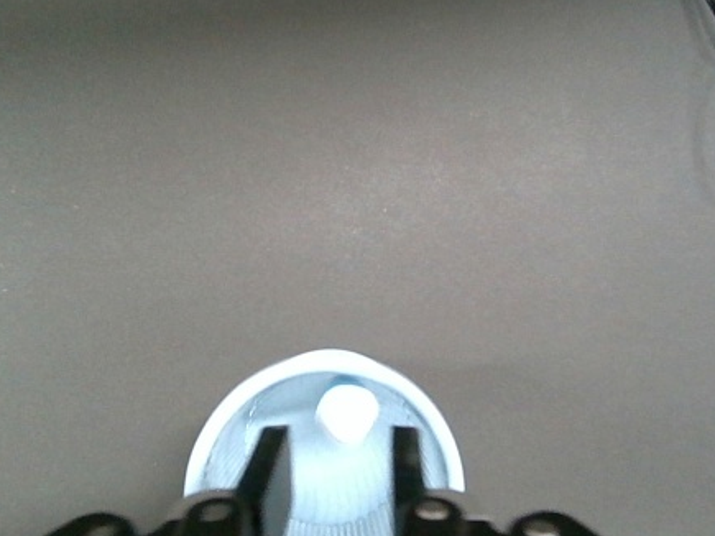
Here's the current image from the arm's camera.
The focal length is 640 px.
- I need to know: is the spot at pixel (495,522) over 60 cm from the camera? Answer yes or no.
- no
